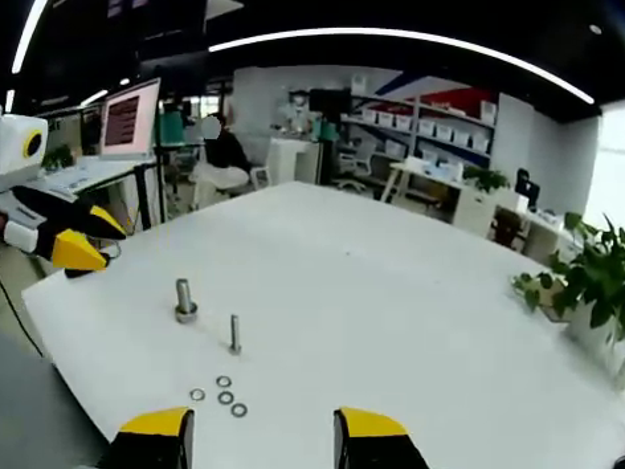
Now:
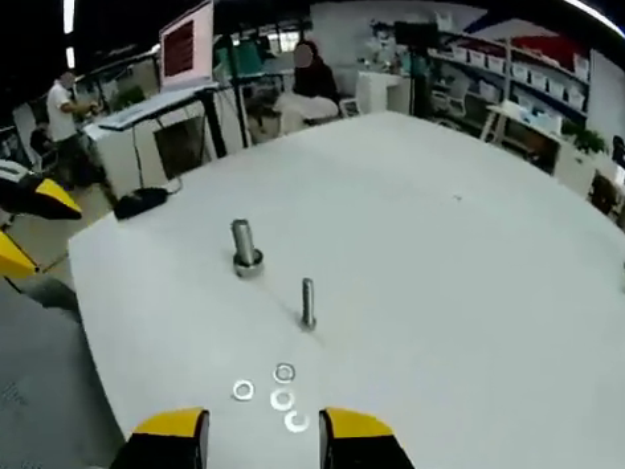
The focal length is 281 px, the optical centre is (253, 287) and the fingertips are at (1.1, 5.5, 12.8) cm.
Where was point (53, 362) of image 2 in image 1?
[31, 388]
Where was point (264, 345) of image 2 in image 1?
[206, 365]
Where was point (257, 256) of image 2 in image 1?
[192, 307]
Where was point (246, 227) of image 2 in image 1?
[186, 284]
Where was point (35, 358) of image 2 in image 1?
[18, 381]
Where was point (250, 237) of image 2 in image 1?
[188, 292]
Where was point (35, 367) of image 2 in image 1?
[20, 388]
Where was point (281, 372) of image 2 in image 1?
[221, 382]
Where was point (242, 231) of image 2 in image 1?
[183, 287]
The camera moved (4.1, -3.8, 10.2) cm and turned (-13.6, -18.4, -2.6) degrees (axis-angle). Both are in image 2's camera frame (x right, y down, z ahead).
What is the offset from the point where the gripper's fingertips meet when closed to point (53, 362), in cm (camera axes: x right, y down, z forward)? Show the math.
In image 1: (31, 388)
Lens distortion: too large to triangulate
Depth by eye: about 24.3 cm
Right of the camera: about -22.1 cm
Down from the camera: about 8.3 cm
From the fingertips = (right, down, depth) - fingertips = (-22.1, 8.3, 24.3) - (1.1, 5.5, 12.8) = (-23.2, 2.8, 11.5) cm
Between the fingers? no
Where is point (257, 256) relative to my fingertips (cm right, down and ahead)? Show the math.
In image 1: (192, 307)
Lens distortion: small
With the camera's turn undone = (192, 307) rotated by (13.6, 18.4, 2.6) degrees = (284, 239)
Disparity in x = 284 - 257 = 27 px
Pixels from centre = 284 - 253 = 31 px
Depth = (focal length * move right - pixels from centre * move ahead) / disparity = (281 * 4.1 - 31 * 10.2) / 27 = (1152.1 - 316.2) / 27 = 835.9 / 27 = 31.0 cm
Right of the camera = (x - centre x) * depth / focal length = (257 - 253) * 31.0 / 281 = 0.4 cm
Down from the camera = (y - centre y) * depth / focal length = (256 - 287) * 31.0 / 281 = -3.4 cm
From the fingertips = (right, down, depth) - fingertips = (0.4, -3.4, 31.0) - (1.1, 5.5, 12.8) = (-0.7, -8.9, 18.2) cm
Between the fingers? no
